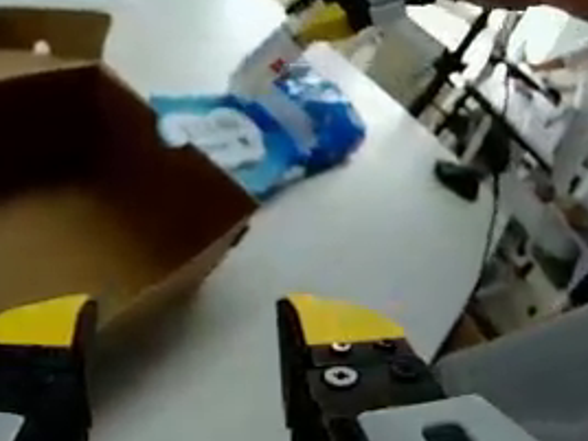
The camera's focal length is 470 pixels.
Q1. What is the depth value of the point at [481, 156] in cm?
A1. 217.8

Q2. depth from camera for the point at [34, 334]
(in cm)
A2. 8.6

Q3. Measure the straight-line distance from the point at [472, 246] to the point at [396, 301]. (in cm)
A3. 23.0

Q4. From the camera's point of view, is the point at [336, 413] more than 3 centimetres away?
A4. Yes

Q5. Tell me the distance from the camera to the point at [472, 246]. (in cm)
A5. 61.4

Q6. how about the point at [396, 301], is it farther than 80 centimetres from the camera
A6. No

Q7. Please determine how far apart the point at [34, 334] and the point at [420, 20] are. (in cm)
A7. 249.8

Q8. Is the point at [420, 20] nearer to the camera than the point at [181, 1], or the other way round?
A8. point at [181, 1]

